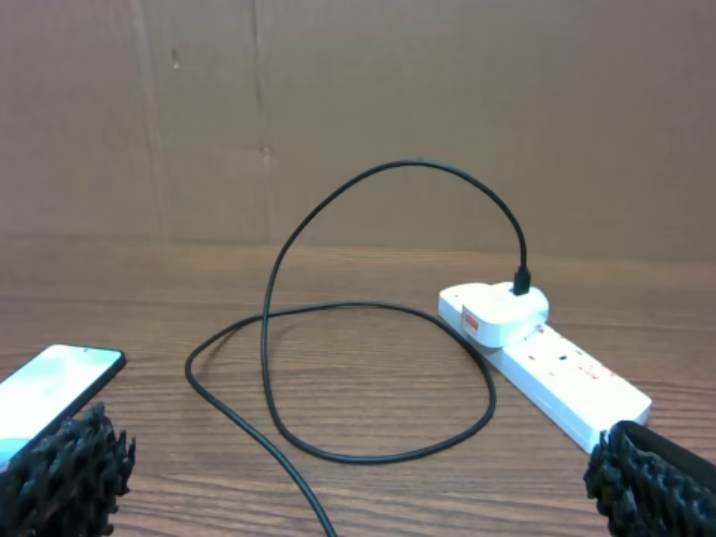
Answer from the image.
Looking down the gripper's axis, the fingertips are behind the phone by 20 cm.
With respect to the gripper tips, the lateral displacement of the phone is 26 cm to the left.
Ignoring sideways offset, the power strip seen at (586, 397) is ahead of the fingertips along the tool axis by 20 cm.
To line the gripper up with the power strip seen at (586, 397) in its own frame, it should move 15 cm to the right and 15 cm down.
